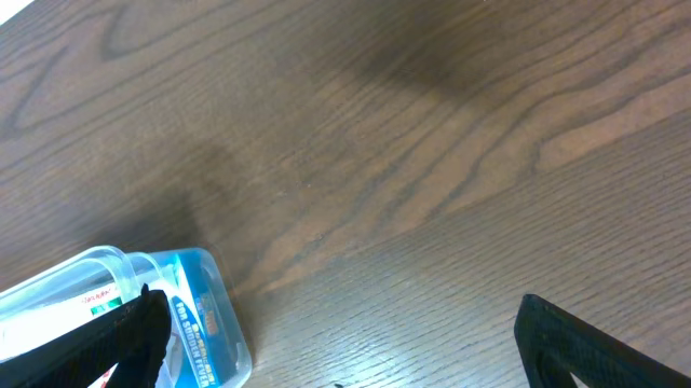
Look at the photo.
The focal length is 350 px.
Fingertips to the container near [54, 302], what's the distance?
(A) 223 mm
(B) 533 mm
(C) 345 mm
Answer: (A)
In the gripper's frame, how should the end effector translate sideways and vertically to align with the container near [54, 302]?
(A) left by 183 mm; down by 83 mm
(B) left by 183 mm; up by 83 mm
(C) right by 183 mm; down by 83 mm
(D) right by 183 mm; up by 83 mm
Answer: (A)
